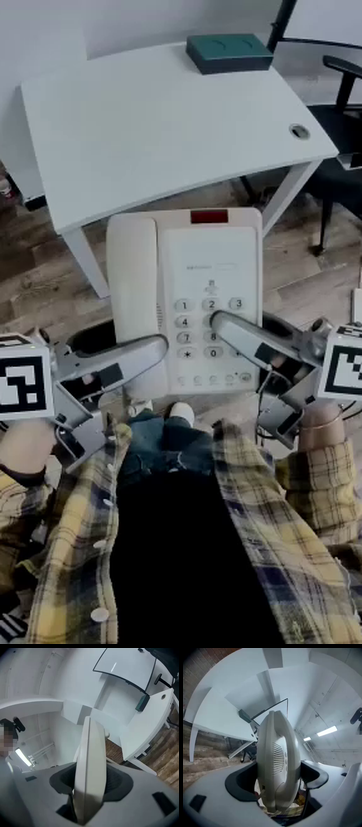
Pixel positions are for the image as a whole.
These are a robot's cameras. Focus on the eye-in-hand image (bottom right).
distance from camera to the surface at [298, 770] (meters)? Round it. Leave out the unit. 0.07
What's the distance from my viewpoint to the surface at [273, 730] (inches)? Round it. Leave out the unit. 4
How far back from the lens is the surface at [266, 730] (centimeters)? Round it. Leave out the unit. 10
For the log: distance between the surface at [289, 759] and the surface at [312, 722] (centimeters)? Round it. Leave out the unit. 325
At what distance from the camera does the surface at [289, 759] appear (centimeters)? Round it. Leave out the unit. 8
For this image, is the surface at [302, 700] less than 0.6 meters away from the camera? No.
